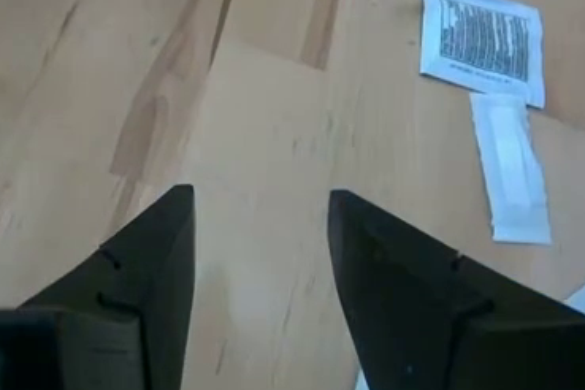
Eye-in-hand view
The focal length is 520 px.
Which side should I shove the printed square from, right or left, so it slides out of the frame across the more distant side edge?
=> Right
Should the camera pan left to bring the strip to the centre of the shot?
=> No
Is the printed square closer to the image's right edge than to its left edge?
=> Yes
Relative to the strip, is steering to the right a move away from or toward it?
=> Toward
